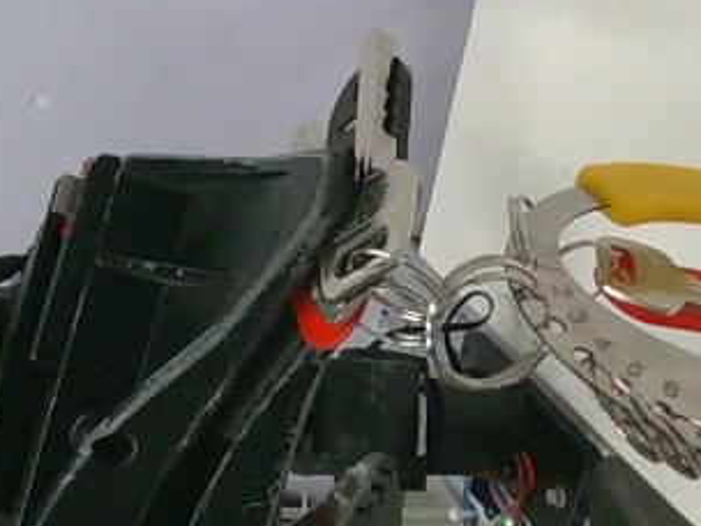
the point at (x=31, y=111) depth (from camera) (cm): 74.9
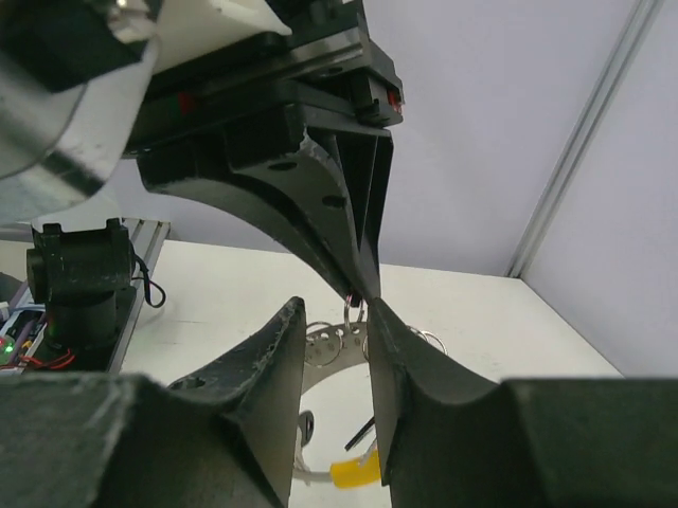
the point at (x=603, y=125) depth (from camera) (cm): 74.8
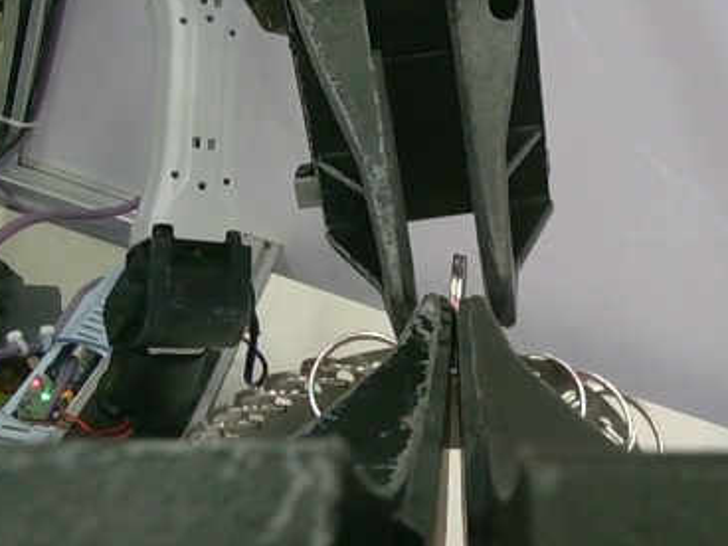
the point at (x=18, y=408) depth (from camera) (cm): 56.2
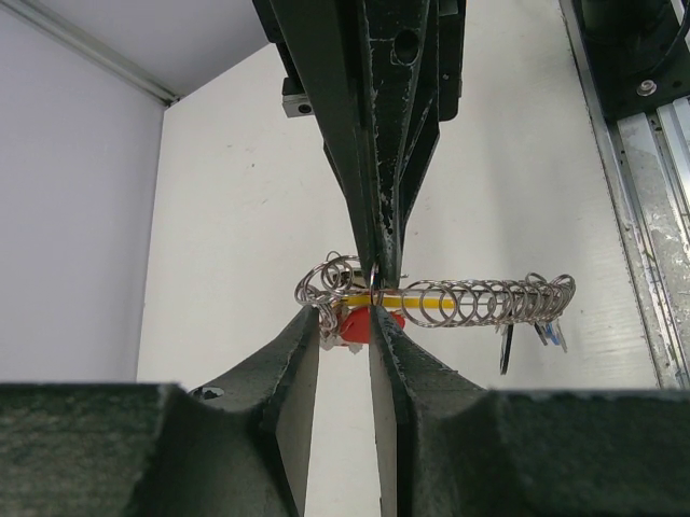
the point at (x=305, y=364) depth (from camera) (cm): 9.2
